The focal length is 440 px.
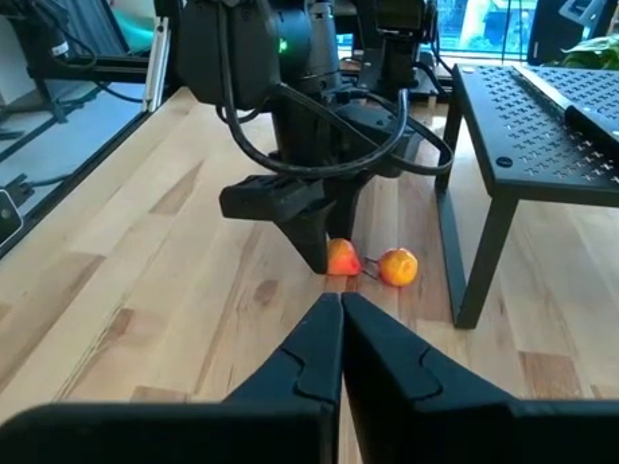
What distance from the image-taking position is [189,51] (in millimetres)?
237

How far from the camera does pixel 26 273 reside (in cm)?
37.8

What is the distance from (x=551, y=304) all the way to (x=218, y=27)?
323 mm

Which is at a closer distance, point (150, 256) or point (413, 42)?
point (150, 256)

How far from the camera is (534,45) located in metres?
3.162

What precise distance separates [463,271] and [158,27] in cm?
58.2

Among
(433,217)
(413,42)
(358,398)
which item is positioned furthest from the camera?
(413,42)

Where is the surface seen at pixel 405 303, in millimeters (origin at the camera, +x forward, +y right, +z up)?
(358, 79, -58)

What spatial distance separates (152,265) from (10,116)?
285.5cm

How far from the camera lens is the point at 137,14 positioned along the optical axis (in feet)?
10.639

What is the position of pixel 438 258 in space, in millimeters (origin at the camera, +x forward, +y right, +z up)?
(401, 117, -25)

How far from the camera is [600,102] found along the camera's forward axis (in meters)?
0.346

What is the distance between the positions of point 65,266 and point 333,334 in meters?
0.378

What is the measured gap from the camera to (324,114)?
11.68 inches

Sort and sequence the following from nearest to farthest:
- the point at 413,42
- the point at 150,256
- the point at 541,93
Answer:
the point at 541,93 < the point at 150,256 < the point at 413,42

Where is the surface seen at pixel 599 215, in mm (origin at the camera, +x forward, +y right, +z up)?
(457, 303, 17)

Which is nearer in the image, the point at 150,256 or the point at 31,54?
the point at 150,256

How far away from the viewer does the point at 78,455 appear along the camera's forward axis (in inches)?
1.38

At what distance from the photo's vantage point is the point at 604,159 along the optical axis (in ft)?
0.893

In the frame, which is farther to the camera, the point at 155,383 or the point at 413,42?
the point at 413,42

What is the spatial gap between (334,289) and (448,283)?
0.321 feet

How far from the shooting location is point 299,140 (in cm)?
31.4

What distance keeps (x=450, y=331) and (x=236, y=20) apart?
26.0 cm
